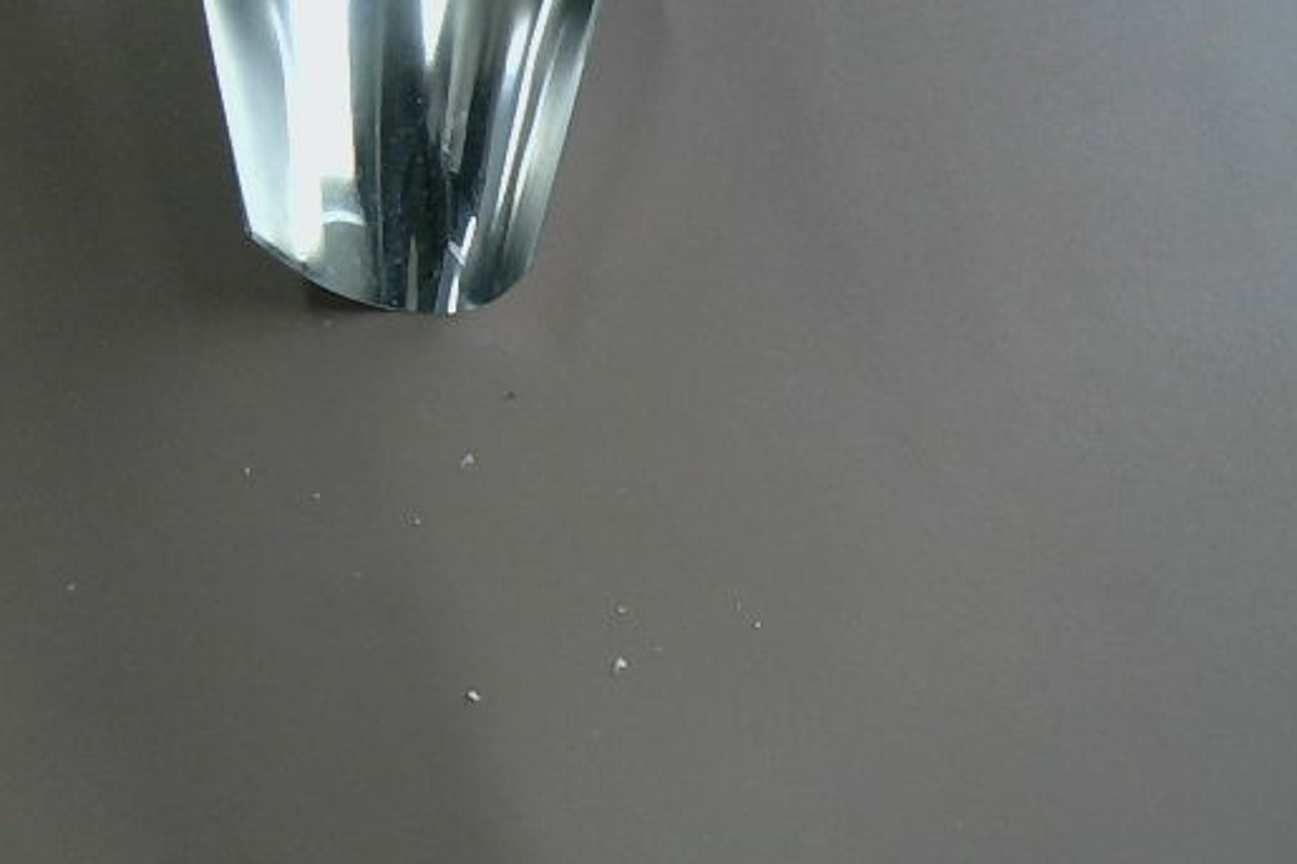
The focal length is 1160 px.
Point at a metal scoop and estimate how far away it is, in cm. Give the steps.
Location: (399, 8)
Endpoints: (222, 88), (575, 88)
Size in pixels = 575 - 222 = 353 px
Real size ≈ 8.0 cm
Distance = focal length · real size / size in pixels = 1160 · 8.0 / 353 = 26.3 cm
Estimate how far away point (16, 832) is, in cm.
30.2
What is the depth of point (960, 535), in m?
0.317
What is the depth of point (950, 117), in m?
0.312
